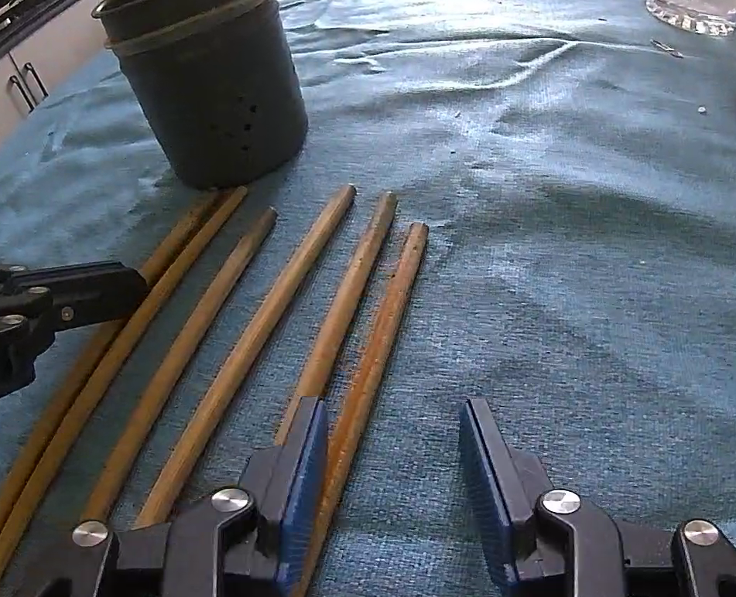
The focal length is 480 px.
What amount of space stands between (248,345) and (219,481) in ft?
0.150

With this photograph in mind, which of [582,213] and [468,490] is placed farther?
[582,213]

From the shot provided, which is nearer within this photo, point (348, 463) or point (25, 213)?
point (348, 463)

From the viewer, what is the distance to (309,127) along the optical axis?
0.775 feet

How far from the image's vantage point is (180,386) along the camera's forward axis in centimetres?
15.4

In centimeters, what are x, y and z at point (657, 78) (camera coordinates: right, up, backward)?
(16.7, 12.8, -21.7)

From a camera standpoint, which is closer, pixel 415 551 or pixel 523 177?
pixel 415 551

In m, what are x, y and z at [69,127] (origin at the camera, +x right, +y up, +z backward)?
(-0.254, 0.141, -0.325)

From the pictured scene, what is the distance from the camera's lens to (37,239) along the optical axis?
0.232 m

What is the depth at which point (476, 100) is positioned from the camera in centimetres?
22.5

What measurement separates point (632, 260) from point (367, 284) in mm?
96

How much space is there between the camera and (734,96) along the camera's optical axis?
0.199 meters

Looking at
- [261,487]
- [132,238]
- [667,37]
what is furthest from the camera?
[667,37]

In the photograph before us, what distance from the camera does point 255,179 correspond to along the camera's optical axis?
0.217 metres

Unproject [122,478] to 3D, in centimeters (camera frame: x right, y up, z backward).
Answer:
(-8.0, -5.9, -13.2)

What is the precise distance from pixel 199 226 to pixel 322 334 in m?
0.091

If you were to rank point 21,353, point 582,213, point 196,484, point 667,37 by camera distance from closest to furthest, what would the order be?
point 21,353
point 196,484
point 582,213
point 667,37

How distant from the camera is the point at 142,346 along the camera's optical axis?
168mm

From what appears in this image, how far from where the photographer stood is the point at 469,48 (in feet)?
0.860

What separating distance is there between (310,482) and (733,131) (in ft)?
0.825

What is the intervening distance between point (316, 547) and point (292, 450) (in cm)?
3.7

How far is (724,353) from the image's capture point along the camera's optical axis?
12.1cm

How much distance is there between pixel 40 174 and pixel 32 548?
27.4 cm
